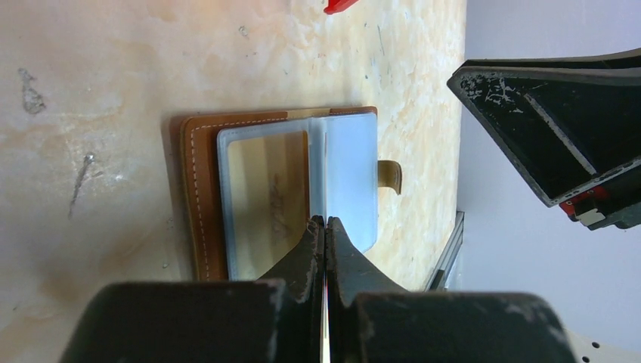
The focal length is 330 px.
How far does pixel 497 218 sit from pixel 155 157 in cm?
72.5

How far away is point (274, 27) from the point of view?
15.1cm

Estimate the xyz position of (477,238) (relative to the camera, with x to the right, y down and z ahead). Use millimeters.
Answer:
(340, 128, 729)

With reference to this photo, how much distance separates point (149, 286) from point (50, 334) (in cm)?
8.5

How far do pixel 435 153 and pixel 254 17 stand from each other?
35.8cm

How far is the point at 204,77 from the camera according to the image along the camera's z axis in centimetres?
12.2

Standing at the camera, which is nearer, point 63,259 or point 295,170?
point 63,259

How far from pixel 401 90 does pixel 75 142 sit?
26.5cm

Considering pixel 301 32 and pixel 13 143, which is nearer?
pixel 13 143

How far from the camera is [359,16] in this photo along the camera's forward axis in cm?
21.9

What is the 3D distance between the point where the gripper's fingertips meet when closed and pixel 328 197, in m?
0.051

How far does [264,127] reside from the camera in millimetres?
144

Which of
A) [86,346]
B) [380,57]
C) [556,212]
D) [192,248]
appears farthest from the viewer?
[556,212]

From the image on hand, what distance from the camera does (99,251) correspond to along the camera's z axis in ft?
0.317

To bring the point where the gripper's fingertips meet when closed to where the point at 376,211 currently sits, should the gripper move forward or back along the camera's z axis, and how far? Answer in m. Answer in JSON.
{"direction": "forward", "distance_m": 0.107}

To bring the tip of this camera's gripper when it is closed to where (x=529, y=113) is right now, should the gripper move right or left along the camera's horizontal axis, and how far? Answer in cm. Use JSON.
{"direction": "right", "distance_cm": 9.8}

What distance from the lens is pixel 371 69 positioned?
0.244 metres

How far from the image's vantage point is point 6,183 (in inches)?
3.05

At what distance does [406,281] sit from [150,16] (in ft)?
1.211

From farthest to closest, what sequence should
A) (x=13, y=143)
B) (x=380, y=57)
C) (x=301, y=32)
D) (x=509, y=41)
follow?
(x=509, y=41) → (x=380, y=57) → (x=301, y=32) → (x=13, y=143)

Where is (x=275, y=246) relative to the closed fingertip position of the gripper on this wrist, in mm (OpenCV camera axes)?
(-25, 13, 15)

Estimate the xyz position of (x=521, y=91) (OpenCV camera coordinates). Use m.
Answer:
(0.093, -0.043, 0.153)

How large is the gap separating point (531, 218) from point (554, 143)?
59.5 cm

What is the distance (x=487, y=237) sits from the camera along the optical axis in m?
0.717

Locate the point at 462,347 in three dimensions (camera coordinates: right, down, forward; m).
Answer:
(0.012, 0.015, 0.029)

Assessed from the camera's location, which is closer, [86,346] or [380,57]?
[86,346]

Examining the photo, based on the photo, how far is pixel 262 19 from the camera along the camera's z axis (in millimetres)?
143
